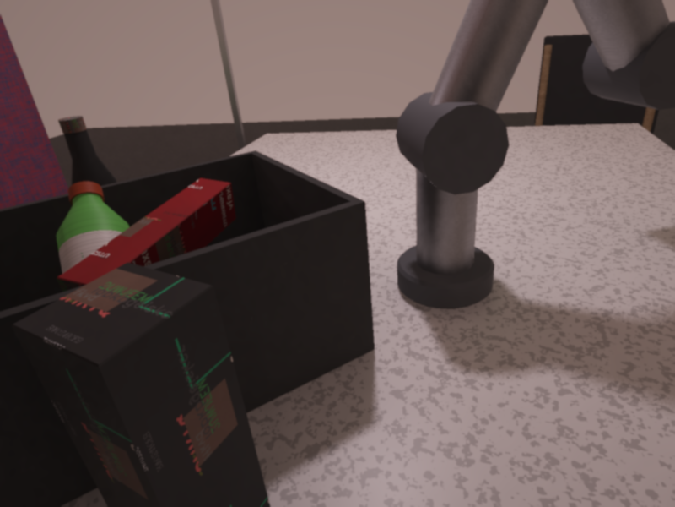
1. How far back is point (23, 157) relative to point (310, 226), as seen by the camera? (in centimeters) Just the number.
152.0
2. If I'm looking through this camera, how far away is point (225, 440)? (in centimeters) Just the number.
27.0
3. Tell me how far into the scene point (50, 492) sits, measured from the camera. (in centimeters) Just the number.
33.8
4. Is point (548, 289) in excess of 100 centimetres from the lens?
No
